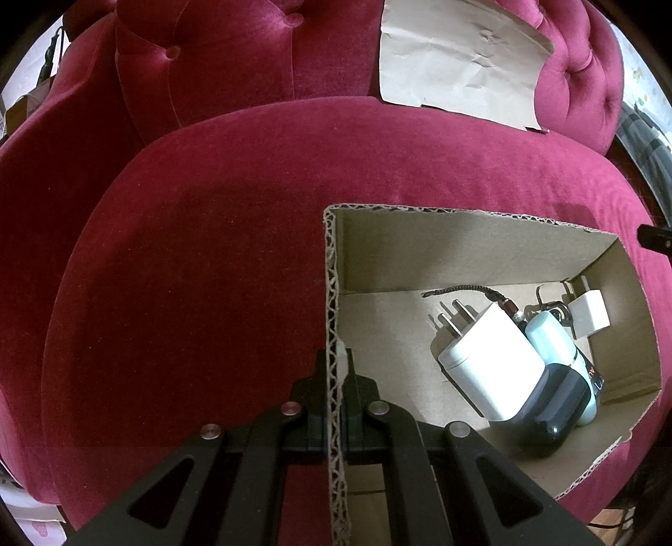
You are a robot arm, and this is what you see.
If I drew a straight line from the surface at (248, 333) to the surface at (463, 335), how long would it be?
approx. 114 millimetres
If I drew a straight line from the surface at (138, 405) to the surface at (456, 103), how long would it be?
approx. 471 millimetres
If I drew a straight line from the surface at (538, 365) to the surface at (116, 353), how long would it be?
approx. 264 millimetres
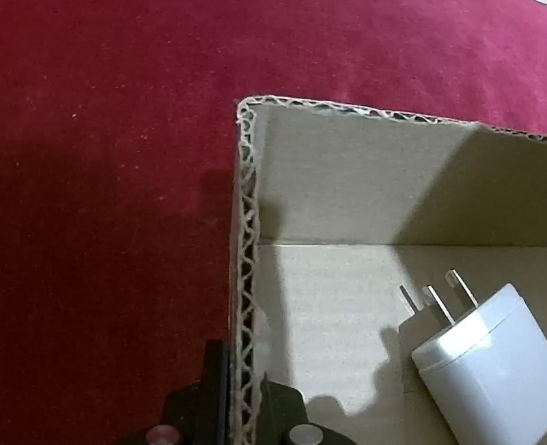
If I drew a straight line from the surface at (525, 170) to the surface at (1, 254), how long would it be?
approx. 186 millimetres
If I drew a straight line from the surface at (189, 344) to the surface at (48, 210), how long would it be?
approx. 76 millimetres
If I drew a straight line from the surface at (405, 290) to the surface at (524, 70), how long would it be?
approx. 201 millimetres
